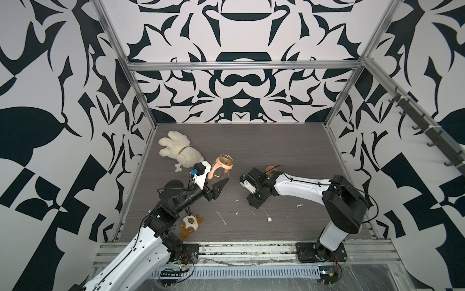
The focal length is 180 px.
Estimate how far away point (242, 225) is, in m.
0.830
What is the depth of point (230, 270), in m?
0.719
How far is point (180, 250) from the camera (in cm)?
66.6
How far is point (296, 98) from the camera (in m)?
1.145
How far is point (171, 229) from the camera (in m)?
0.548
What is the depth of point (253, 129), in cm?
126.0
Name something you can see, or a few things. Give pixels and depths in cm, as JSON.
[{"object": "cream bottle collar with straw", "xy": [269, 219], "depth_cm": 83.5}, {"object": "white perforated cable duct", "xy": [278, 272], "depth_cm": 71.9}, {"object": "small brown white plush toy", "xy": [190, 223], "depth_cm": 80.5}, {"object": "white plush dog toy", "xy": [178, 147], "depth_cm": 98.0}]
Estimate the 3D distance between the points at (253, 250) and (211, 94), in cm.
84.1
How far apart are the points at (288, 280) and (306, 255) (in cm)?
12.1
